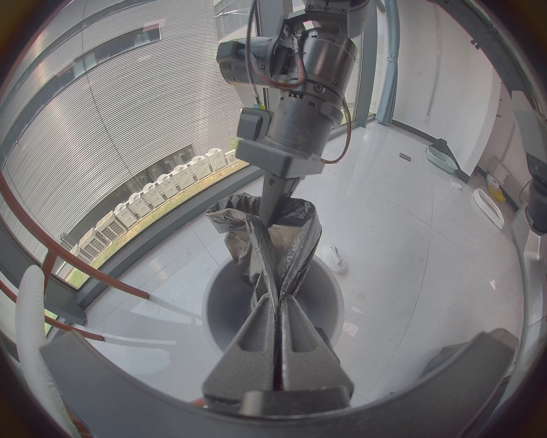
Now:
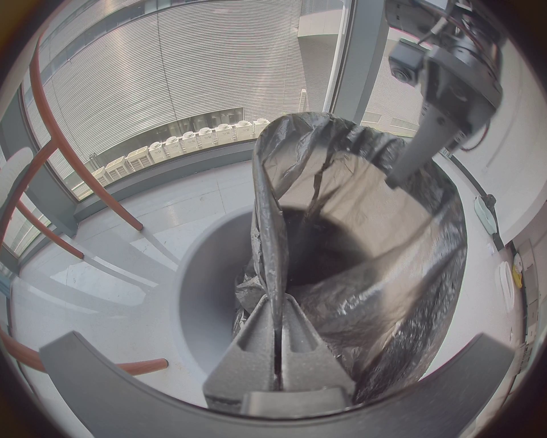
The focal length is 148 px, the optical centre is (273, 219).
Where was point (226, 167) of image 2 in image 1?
[198, 218]
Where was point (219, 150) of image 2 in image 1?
[187, 205]
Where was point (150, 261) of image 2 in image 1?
[167, 320]
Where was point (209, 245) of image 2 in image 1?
[215, 291]
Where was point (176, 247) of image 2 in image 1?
[184, 300]
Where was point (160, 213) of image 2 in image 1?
[159, 277]
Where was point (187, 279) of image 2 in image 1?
[210, 317]
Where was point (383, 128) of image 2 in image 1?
hidden
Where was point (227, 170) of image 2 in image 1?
[200, 220]
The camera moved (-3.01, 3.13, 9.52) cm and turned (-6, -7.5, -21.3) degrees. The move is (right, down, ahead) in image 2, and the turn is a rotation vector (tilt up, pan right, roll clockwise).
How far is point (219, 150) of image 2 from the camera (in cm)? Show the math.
Same point in image 1: (187, 205)
Lens distortion: too large to triangulate
Depth ≈ 58.2 cm
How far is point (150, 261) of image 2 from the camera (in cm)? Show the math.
Same point in image 1: (167, 320)
Lens distortion: too large to triangulate
Depth ≈ 35.4 cm
